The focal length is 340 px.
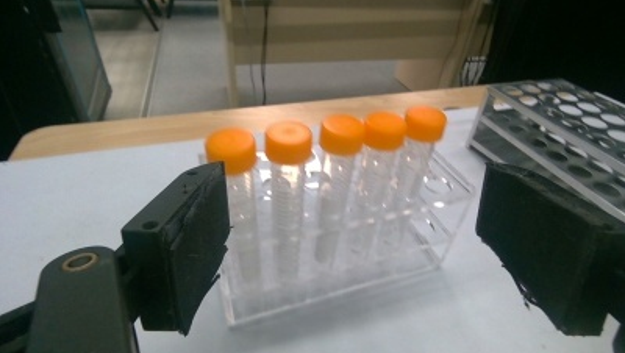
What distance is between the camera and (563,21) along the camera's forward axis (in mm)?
1146

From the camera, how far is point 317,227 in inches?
6.96

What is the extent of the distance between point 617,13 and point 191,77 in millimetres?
2061

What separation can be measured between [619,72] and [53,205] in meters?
1.384

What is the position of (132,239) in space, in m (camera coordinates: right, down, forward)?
(-0.033, 0.012, 0.063)

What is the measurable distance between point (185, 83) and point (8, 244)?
2.038 metres

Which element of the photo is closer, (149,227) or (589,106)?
(149,227)

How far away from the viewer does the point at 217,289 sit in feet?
0.724

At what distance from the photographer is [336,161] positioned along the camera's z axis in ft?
0.519

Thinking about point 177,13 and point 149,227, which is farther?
point 177,13

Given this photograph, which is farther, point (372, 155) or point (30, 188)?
point (30, 188)

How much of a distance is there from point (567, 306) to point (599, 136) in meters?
0.266

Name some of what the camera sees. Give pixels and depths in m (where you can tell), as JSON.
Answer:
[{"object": "tubes", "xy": [342, 136], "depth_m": 0.149}, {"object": "clear rack", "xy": [332, 286]}]

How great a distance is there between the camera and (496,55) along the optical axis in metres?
1.340

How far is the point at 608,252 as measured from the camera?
0.063 metres

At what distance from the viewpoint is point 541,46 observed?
124.1 cm

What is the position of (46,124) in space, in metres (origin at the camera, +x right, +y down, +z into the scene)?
(-0.899, -0.177, 1.153)

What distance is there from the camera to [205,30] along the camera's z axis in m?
3.015
